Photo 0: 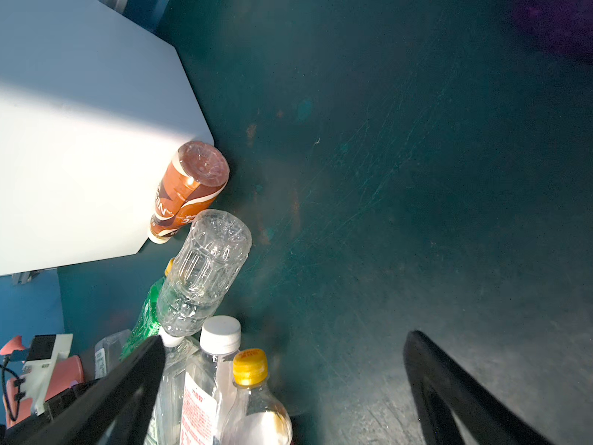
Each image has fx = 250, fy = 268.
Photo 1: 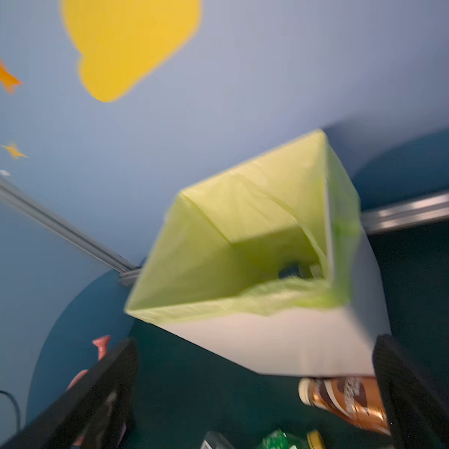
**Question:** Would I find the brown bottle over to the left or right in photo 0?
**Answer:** left

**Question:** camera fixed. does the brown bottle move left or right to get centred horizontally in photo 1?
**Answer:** left

